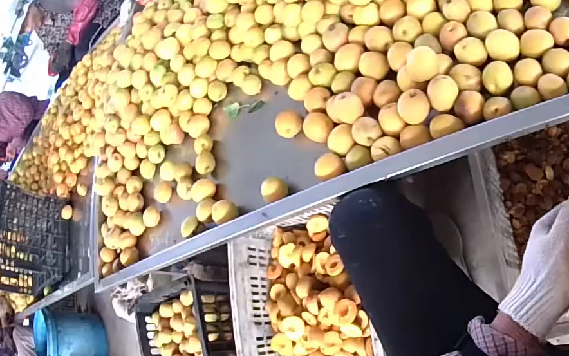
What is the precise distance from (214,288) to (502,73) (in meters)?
0.833

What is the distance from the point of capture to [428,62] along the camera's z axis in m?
0.471

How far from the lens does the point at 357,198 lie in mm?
482

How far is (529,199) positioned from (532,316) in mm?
468

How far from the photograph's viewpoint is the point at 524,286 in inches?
11.79

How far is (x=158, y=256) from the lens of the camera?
0.736 m

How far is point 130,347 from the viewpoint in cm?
157.4

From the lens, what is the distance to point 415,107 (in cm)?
48.2

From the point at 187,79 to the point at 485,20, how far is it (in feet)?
1.959

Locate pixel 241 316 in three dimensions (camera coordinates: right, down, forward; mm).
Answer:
(-108, 292, 829)

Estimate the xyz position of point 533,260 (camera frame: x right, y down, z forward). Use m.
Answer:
(0.221, 0.075, 0.299)

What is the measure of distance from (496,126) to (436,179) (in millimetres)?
477

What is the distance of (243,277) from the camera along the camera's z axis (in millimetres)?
874

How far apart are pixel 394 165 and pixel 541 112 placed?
19.1cm

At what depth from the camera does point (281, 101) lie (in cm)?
72.6

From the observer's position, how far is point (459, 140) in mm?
432

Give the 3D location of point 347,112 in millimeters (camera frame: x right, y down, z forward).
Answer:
(86, -93, 551)
